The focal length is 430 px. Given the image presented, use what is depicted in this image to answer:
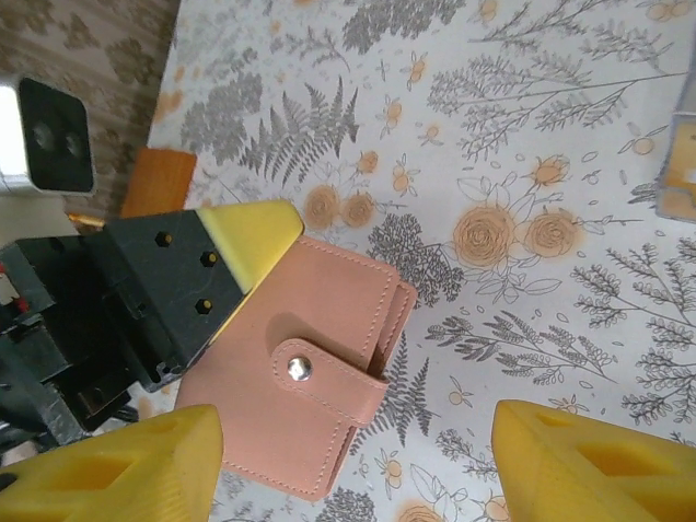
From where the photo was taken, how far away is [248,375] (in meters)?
0.178

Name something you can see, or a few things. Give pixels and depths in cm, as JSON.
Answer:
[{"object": "wallet", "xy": [317, 371], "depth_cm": 17.3}]

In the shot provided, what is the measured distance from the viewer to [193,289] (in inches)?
6.04

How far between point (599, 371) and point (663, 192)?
0.098m

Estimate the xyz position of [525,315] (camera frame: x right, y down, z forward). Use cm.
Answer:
(10.5, 3.2, 24.9)

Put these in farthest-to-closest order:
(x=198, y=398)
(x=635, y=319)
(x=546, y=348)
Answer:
1. (x=546, y=348)
2. (x=635, y=319)
3. (x=198, y=398)

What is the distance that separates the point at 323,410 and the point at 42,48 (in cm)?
64.6

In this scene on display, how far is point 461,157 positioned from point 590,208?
9.1 centimetres

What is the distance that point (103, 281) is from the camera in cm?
15.8

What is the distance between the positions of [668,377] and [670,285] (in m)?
0.045

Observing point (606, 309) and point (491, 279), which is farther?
point (491, 279)

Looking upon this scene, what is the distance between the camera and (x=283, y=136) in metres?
0.413

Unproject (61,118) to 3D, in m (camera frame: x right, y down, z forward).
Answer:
(-0.117, -0.058, 0.174)

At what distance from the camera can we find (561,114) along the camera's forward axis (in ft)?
0.837

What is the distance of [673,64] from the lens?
22.3 centimetres

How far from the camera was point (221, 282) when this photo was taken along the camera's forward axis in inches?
6.05

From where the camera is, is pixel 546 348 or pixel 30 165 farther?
pixel 546 348

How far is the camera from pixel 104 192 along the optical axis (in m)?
0.637
